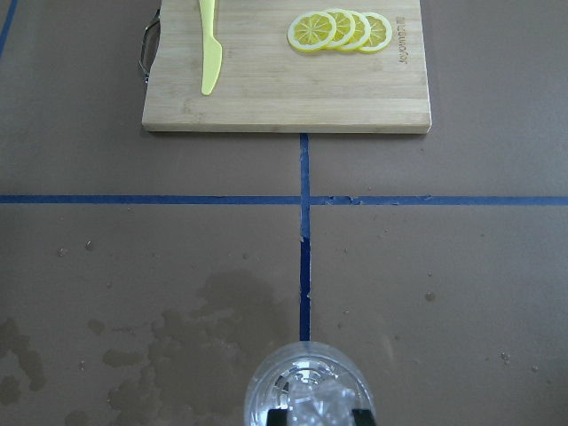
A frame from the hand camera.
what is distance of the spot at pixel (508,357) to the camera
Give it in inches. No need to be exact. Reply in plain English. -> Relative to the camera, the spot at pixel (508,357) sits at a depth of 15 in.
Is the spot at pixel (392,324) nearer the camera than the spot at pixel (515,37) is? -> Yes
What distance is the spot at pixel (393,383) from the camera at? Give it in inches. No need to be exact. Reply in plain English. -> The spot at pixel (393,383) appears at a camera distance of 15 in.
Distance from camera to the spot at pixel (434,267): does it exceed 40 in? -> No
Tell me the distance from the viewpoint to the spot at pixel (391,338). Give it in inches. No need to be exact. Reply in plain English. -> The distance from the camera to the spot at pixel (391,338) is 16 in.
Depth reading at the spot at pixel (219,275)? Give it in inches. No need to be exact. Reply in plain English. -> Looking through the camera, the spot at pixel (219,275) is about 17 in away.
